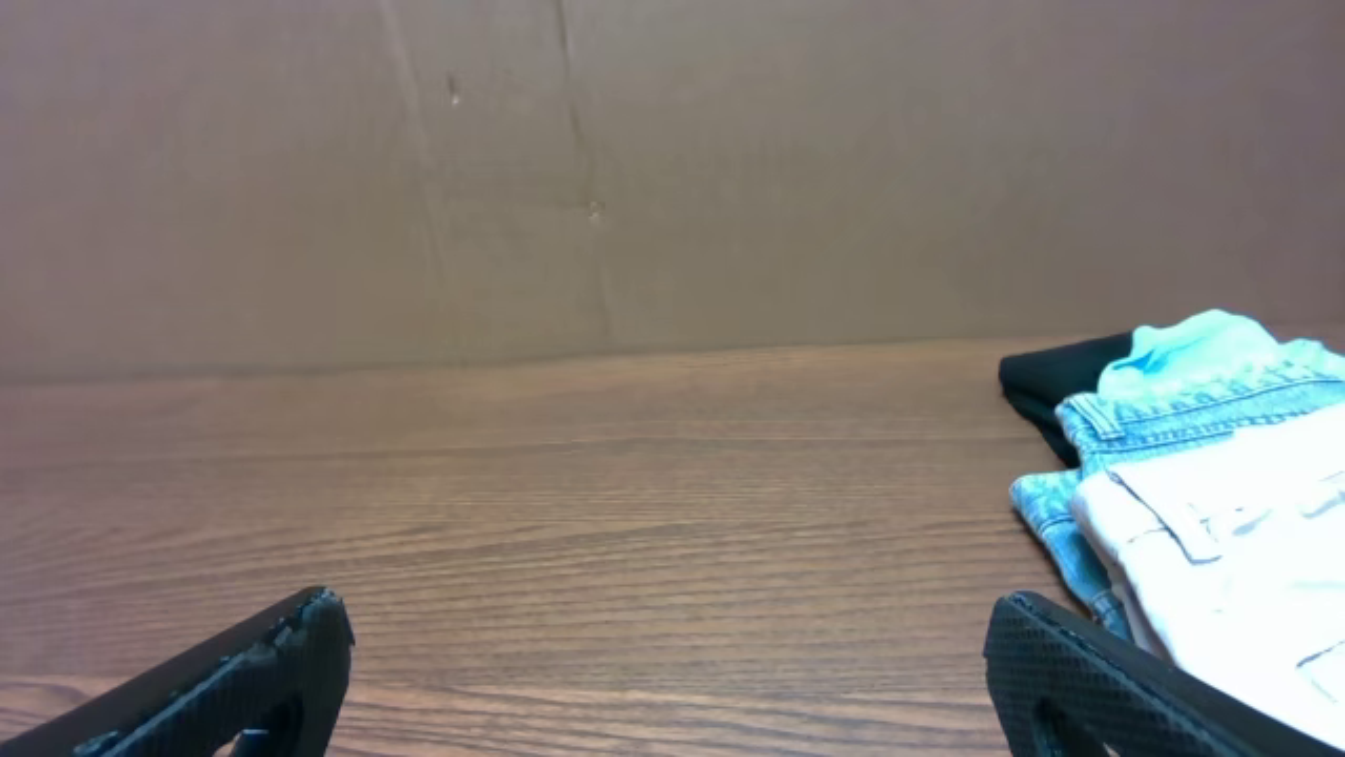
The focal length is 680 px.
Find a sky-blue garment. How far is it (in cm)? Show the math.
Pixel: (1215, 339)
Edges: (1109, 367), (1264, 329)
Size in the image = √((1264 − 1109)² + (367 − 329)²) = 160 px
Actual size ≈ 10.7 cm
Depth = focal length × actual size / size in the image = 680 × 10.7 / 160 = 45.5 cm
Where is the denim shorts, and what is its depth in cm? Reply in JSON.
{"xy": [1173, 417], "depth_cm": 36.4}
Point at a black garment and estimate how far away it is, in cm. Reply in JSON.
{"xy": [1047, 375], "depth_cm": 46.2}
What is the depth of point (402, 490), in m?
0.473
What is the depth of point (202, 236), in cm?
64.3
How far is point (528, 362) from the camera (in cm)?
65.7
